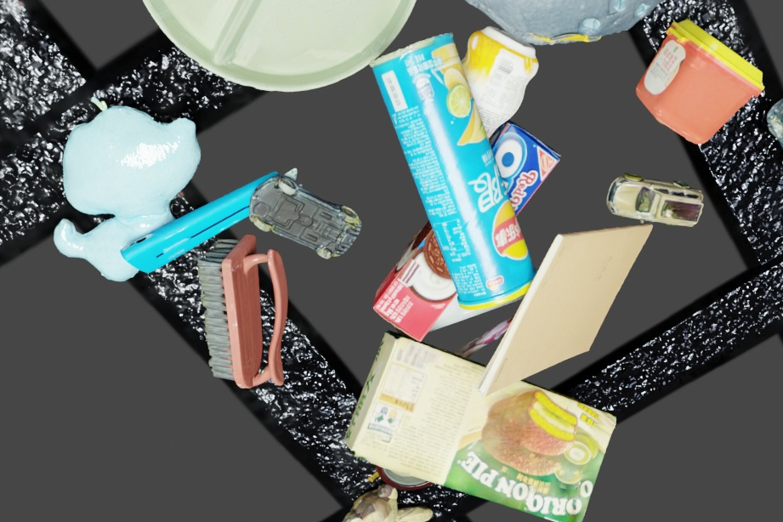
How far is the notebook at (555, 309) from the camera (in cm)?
69.6
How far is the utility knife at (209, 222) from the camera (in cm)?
67.6
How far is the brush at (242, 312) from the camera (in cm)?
71.2
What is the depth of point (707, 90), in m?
0.631
